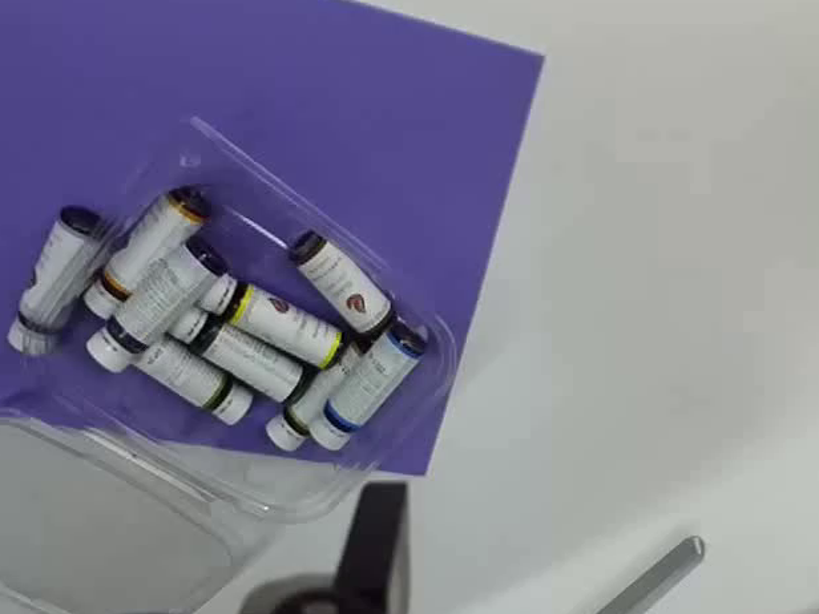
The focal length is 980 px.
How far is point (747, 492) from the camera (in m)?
0.664
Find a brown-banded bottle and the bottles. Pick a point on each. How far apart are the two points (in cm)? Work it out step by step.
Brown-banded bottle: pixel (342, 283), depth ≈ 50.5 cm
Bottles: pixel (278, 326), depth ≈ 51.1 cm
Difference across the image ≈ 4.1 cm
Depth difference = 51.1 − 50.5 = 0.6 cm
Distance = √(difference across the image² + depth difference²) = √(4.1² + 0.6²) = 4.1 cm
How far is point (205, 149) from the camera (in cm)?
48.3
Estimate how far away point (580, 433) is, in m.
0.614
